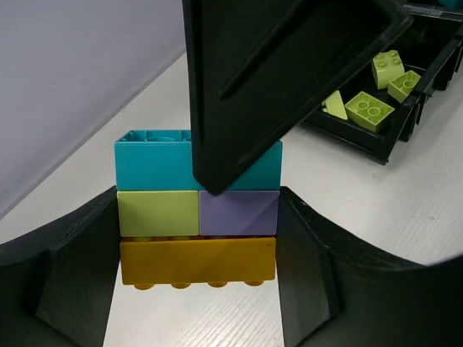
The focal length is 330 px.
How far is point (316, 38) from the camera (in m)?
0.088
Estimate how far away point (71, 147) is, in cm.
58.5
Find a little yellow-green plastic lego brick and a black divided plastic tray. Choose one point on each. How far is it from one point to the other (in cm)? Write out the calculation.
Little yellow-green plastic lego brick: pixel (367, 110), depth ≈ 38.9 cm
Black divided plastic tray: pixel (431, 47), depth ≈ 39.4 cm
Offset across the image ≈ 11.2 cm
Depth offset = 39.4 - 38.9 = 0.5 cm
Distance = √(offset across the image² + depth offset²) = √(11.2² + 0.5²) = 11.2 cm
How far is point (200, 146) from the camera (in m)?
0.114
